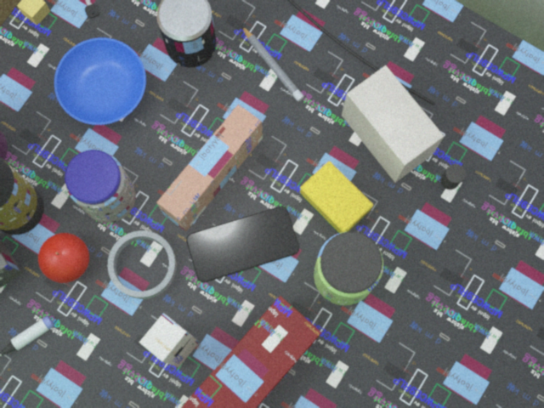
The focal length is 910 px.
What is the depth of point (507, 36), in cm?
133.5
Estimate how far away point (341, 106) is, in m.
1.31
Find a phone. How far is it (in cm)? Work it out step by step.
Position in the image: (242, 244)
Opposite edges: (191, 260), (293, 228)
Apparent size = sqrt((293 - 191)^2 + (260 - 228)^2) = 107 px
True size: about 14.7 cm
Distance from the camera = focal length * true size / apparent size = 910 * 14.7 / 107 = 125.0 cm
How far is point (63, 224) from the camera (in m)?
1.28
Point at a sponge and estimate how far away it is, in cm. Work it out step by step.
Position in the image: (336, 198)
Opposite edges: (312, 175), (358, 221)
Apparent size = sqrt((358 - 312)^2 + (221 - 175)^2) = 65 px
True size: about 9.0 cm
Distance from the camera = focal length * true size / apparent size = 910 * 9.0 / 65 = 126.0 cm
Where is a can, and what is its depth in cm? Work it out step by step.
Position in the image: (187, 31)
Opposite edges: (162, 36), (213, 28)
Apparent size = sqrt((213 - 162)^2 + (36 - 28)^2) = 52 px
True size: about 7.0 cm
Distance from the camera = focal length * true size / apparent size = 910 * 7.0 / 52 = 122.5 cm
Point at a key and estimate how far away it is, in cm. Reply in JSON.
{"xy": [91, 9], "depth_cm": 134.2}
